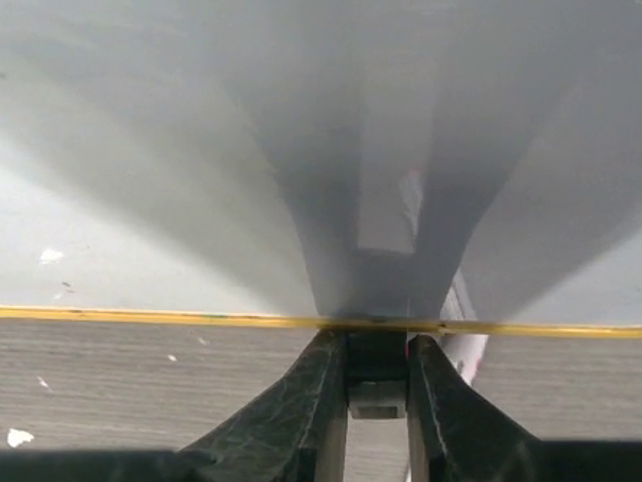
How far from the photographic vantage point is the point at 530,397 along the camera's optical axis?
159 mm

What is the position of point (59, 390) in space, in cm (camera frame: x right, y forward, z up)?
(-7.7, 19.4, -4.5)

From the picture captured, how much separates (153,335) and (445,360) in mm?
90

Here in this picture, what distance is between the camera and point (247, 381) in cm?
17.7

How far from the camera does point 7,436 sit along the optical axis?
207 millimetres

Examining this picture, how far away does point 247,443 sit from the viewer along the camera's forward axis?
3.29 inches

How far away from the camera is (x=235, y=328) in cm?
17.0

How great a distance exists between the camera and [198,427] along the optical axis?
188 mm

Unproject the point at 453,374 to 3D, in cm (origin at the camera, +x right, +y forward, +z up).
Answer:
(2.5, 11.3, -2.5)

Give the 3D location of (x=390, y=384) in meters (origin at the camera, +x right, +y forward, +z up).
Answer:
(0.015, 0.135, -0.032)

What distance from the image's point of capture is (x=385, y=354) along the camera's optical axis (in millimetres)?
139

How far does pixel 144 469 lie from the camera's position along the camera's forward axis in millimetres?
42

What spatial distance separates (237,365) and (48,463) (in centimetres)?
14.2

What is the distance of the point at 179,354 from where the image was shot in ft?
0.584
